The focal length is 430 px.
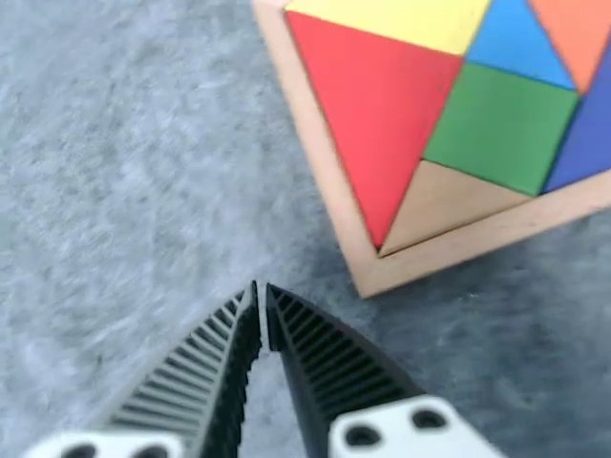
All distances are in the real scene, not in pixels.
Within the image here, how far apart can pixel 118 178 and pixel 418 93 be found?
116 millimetres

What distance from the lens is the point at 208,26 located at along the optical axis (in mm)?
172

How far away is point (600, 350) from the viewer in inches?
4.70

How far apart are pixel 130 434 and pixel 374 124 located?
10.9 centimetres

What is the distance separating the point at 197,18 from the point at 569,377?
0.591 ft

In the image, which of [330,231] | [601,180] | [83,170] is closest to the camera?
[601,180]

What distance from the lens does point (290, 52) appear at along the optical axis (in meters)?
0.153

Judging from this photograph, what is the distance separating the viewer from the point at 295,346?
0.099 metres

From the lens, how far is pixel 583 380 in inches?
4.70

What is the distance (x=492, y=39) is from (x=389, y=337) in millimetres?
97

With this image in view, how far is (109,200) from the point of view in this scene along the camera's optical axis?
0.170 meters

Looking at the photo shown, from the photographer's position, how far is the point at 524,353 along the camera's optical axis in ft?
0.407

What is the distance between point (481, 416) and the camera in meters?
0.124

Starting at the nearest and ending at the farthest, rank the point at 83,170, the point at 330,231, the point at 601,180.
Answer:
the point at 601,180
the point at 330,231
the point at 83,170

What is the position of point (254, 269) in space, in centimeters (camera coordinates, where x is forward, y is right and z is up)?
(14.9, -1.7, -1.3)

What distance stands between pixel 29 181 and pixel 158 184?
0.205ft

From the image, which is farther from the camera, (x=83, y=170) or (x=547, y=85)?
(x=83, y=170)

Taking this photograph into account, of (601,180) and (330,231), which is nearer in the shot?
(601,180)

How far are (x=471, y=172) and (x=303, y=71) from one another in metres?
0.067

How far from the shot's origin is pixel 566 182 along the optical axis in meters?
0.121

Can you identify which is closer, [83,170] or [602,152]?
[602,152]

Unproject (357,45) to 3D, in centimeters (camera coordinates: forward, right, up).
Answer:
(14.6, 1.8, 6.3)

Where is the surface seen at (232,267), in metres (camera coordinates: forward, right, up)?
(0.152, -0.025, -0.013)
